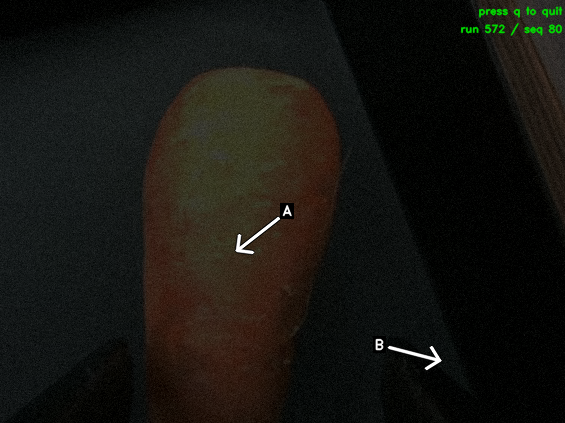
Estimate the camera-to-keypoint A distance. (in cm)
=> 8.6
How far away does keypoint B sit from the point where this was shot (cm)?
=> 13.2
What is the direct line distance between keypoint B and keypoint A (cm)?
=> 7.4
